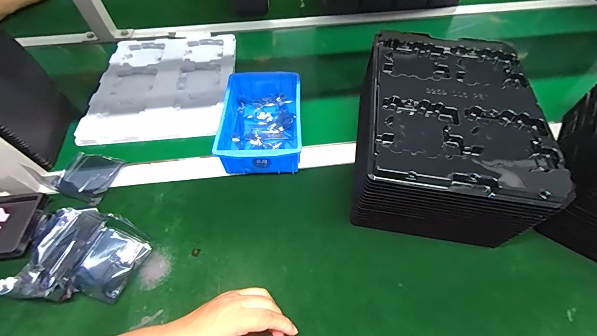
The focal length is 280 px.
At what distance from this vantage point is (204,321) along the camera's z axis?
287 millimetres

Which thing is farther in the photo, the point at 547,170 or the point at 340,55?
the point at 340,55

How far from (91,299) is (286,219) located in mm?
270

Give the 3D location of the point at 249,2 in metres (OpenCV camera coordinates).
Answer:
(-0.135, -0.451, 0.760)

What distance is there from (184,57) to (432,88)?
1.794ft

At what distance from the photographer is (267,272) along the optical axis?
1.220 ft

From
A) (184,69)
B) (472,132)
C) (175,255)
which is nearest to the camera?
(472,132)

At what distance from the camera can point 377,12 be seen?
79.4 cm

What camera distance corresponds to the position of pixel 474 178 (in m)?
0.297

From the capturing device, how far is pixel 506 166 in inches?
12.07

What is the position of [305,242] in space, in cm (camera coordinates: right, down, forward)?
(1.0, 10.5, 39.3)

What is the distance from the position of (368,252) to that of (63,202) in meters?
0.468

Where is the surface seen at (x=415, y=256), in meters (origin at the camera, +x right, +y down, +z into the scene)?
(0.159, 0.120, 0.379)

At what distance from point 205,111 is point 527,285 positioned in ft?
1.915

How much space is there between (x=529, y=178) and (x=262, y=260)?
0.328 metres

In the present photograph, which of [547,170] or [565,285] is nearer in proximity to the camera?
[547,170]

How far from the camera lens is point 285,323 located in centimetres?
30.1

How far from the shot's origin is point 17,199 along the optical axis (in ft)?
1.399

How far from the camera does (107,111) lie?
55.3 centimetres

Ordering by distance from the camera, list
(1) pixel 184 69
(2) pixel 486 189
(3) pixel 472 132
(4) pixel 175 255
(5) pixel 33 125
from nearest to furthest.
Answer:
(2) pixel 486 189
(3) pixel 472 132
(4) pixel 175 255
(5) pixel 33 125
(1) pixel 184 69

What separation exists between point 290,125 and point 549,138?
366mm

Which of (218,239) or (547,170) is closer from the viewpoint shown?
(547,170)

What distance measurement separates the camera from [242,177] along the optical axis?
0.463 metres
